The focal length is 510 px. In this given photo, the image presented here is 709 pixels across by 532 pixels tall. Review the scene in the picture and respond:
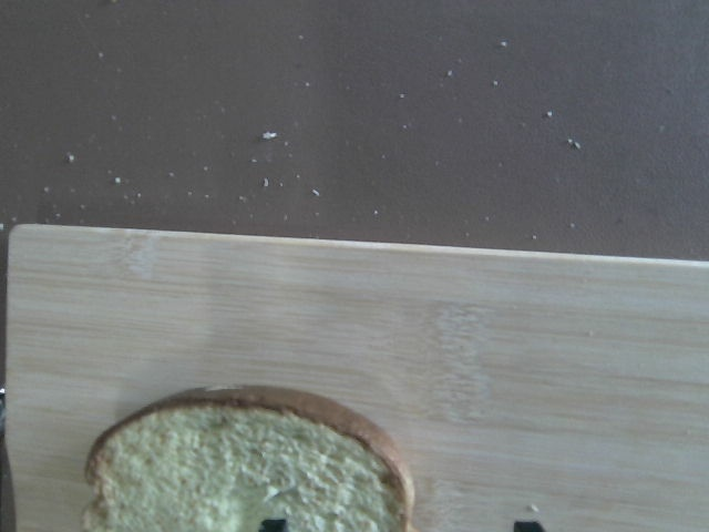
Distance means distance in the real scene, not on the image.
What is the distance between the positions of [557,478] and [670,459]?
0.034m

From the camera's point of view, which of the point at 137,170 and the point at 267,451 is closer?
the point at 267,451

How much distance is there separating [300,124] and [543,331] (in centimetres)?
10.8

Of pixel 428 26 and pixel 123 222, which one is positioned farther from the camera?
pixel 123 222

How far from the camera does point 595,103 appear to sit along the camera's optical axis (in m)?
0.167

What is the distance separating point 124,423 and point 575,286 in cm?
14.7

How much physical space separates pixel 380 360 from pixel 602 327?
69 millimetres

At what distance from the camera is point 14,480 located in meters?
0.189

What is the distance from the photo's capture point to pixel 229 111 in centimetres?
18.7

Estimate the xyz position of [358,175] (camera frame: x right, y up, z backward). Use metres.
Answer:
(0.001, 0.031, -0.180)

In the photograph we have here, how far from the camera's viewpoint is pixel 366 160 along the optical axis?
0.590 feet

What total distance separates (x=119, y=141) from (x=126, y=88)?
0.066 ft

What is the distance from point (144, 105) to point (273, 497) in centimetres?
14.6

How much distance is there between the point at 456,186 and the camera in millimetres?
175

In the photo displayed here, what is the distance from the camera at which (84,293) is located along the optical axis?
0.595ft

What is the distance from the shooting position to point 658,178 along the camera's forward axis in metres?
0.165

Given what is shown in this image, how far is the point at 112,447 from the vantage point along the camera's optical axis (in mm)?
163

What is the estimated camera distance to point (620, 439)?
15.6cm

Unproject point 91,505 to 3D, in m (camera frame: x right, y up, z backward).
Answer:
(-0.090, -0.082, -0.174)

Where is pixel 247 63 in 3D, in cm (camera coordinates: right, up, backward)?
(-3.9, 7.2, -18.5)
